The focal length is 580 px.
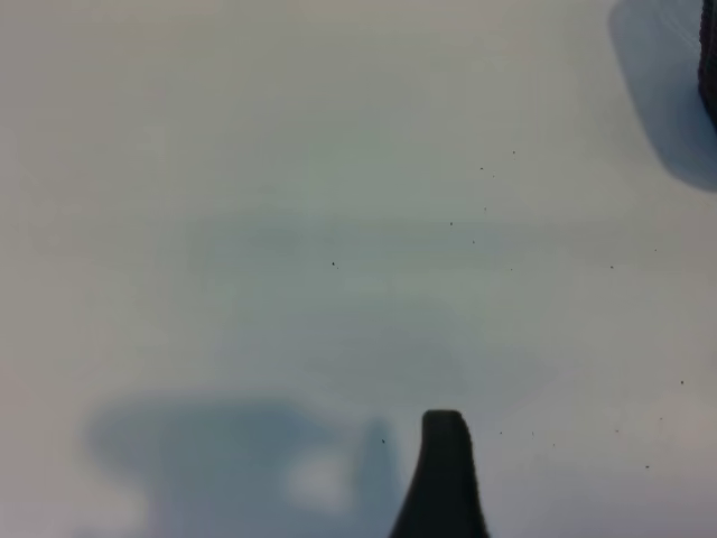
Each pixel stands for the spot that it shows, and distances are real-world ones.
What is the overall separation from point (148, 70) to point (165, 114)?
0.039 metres

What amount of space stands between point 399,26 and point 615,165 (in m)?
0.158

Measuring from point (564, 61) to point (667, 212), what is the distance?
0.116 meters

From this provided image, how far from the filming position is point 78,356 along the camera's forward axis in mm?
252

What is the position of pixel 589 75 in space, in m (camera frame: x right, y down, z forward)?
(0.133, -0.106, 0.347)

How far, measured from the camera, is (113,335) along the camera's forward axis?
0.257 metres

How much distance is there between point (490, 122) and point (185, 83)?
0.581ft

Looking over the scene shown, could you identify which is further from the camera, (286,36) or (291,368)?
(286,36)

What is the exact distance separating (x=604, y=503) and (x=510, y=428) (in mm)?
43

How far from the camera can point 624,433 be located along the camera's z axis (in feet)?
0.779

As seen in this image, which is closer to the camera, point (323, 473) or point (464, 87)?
point (323, 473)

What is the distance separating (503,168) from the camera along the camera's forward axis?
0.309 metres

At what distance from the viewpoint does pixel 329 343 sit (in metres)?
0.256

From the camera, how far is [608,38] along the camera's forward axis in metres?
0.364

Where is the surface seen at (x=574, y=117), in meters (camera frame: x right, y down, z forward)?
(0.118, -0.077, 0.329)

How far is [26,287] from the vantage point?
269 millimetres

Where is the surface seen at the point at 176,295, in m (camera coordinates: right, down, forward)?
(-0.087, 0.019, 0.268)

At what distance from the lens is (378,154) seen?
0.313m

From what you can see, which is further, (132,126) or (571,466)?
(132,126)

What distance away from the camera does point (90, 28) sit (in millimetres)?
363

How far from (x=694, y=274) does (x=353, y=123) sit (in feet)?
0.618
